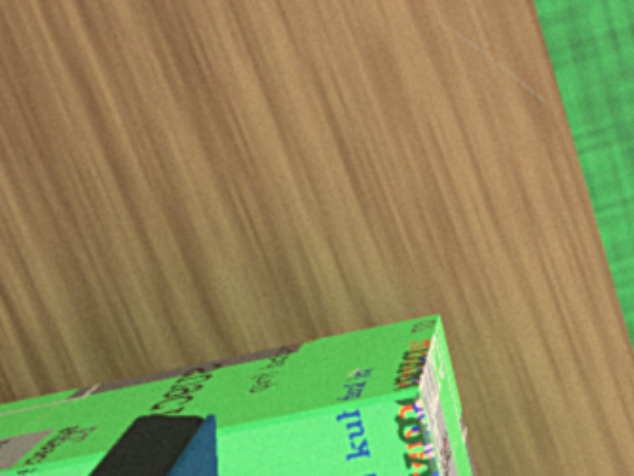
- Determine whether the surface at (192, 209) is located at a distance greater than 40 cm from the camera. Reply YES or NO.
= NO
- Give me the range from the camera to the surface at (570, 160). I need it in cm.
= 19
- How far does the camera sit from the surface at (511, 315), in cm?
= 20
- Give me the range from the camera to the surface at (35, 315). I need it in cm.
= 22
- The surface at (306, 247) — depth, in cm?
= 21
- What's the spatial distance between the surface at (139, 311) and the surface at (154, 120), in cm?
= 3
- If I'm looking through this camera, how far away is the surface at (139, 311), in cm?
= 21
